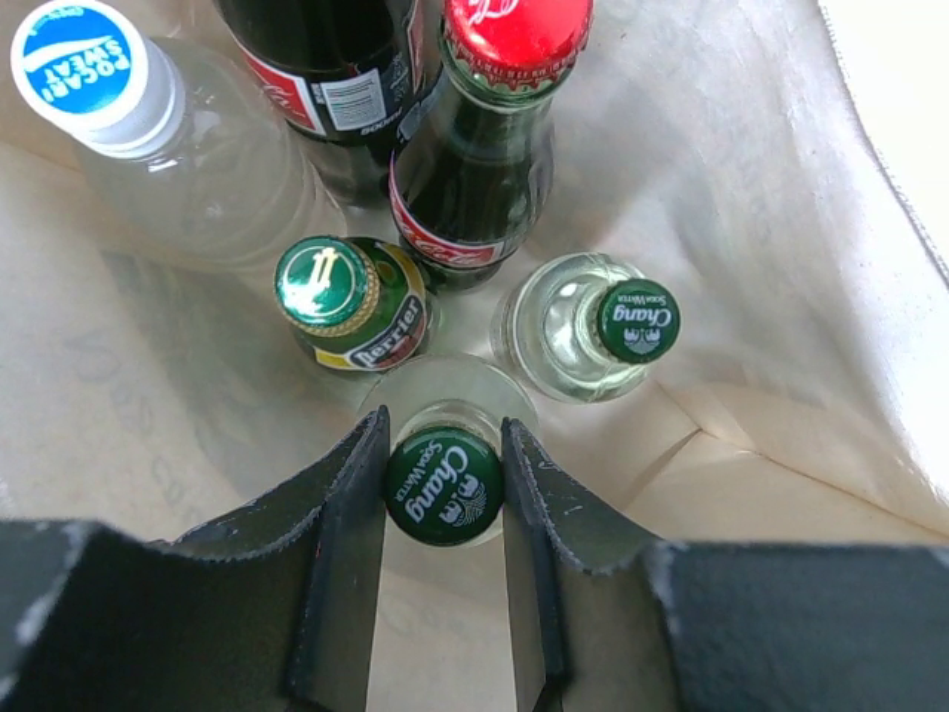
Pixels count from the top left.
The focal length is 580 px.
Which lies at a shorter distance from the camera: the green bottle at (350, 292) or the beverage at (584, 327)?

the green bottle

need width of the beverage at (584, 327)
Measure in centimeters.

6.3cm

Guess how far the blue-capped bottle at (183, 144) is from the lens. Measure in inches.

6.2in

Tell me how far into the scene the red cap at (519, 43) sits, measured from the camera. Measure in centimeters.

10.1cm

